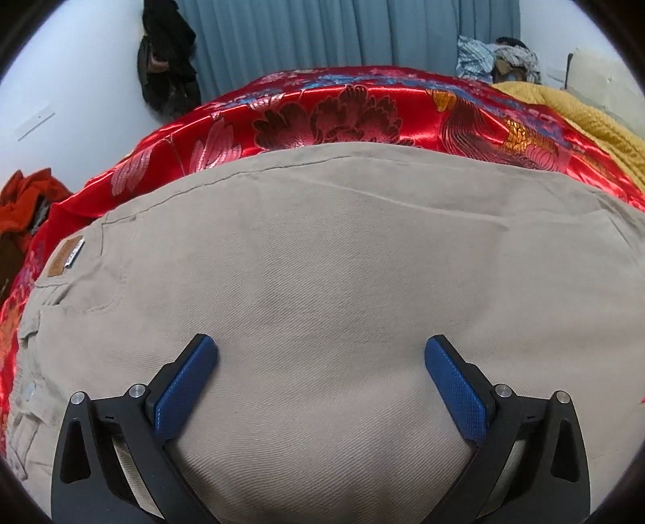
### How far back from the lens is the surface at 416,290? [centimetres] Digits only.
10.3

### Need to know the nearer one: the surface at 317,99 or the surface at 163,273.
surface at 163,273

### So how far away from us is the surface at 461,407 in this picture? [centimetres] Digits only.
6.1

### Which of the two, the surface at 468,121 or the surface at 457,418, is further from the camera?
surface at 468,121

### How far away does the surface at 476,250 sit from the point where this was shot? [centimetres] Digits only.
11.3

### How far is the surface at 416,290 located from the surface at 163,273? [centimetres] Digits only.
13.0

